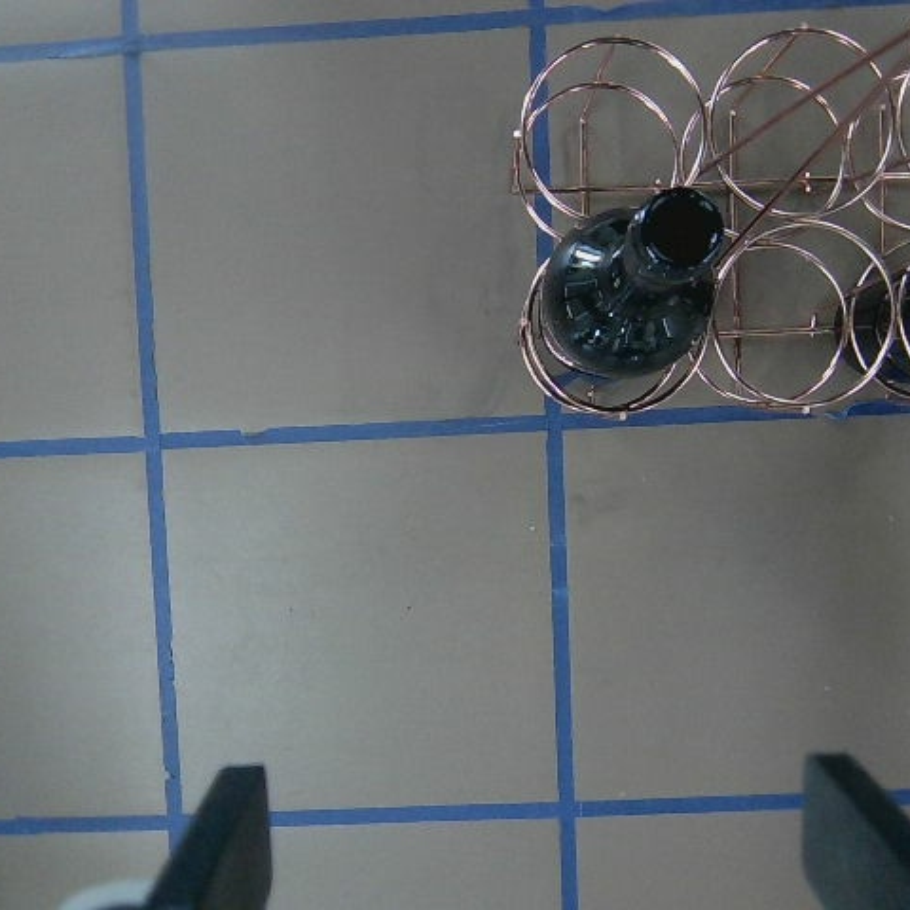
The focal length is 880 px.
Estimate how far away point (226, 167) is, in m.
0.523
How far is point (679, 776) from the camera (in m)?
0.536
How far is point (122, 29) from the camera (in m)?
0.519
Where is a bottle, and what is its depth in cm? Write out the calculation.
Pixel: (609, 323)
Edge pixels: (546, 267), (713, 293)
Apparent size = sqrt((713 - 546)^2 + (293 - 267)^2) = 169 px
Real size: about 6.9 cm
Depth = focal length * real size / apparent size = 880 * 6.9 / 169 = 35.9 cm
